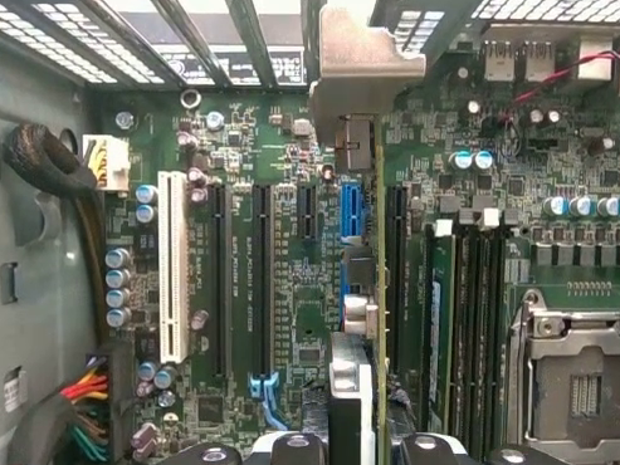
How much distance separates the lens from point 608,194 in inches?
9.07

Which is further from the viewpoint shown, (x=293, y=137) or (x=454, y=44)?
(x=293, y=137)

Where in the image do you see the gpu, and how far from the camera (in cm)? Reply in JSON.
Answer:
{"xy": [354, 397], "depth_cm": 11.7}

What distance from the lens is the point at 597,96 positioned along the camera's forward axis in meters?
0.215

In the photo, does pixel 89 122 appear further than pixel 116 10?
Yes

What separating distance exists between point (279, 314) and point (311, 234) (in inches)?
1.65

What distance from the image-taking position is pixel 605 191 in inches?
9.07

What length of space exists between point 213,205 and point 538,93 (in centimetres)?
15.6

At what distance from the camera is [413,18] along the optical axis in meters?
0.142

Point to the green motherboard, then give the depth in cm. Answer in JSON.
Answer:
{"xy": [281, 322], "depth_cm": 23.5}

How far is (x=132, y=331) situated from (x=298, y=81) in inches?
5.46

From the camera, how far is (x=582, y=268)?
0.231 meters

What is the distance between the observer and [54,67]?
0.193m

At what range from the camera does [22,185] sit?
184 millimetres

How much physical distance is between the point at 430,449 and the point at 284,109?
0.169 metres

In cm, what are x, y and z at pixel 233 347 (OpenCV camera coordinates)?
(-3.6, 5.5, 23.5)

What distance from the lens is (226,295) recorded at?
23.2cm

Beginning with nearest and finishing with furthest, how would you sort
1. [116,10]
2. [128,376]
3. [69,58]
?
[116,10]
[69,58]
[128,376]

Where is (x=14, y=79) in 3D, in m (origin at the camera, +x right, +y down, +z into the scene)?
(-0.104, -0.054, 0.179)

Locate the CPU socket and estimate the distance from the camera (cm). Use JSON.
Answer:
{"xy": [581, 383], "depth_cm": 23.2}
